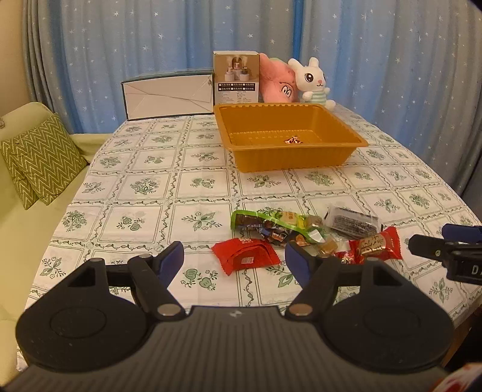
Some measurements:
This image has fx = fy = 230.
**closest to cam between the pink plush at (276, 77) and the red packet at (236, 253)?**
red packet

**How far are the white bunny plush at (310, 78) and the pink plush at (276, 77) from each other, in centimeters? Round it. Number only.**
10

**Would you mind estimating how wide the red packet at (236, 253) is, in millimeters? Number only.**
34

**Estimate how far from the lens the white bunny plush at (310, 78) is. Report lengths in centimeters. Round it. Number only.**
59

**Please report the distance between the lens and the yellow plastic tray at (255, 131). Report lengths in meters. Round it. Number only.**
0.52

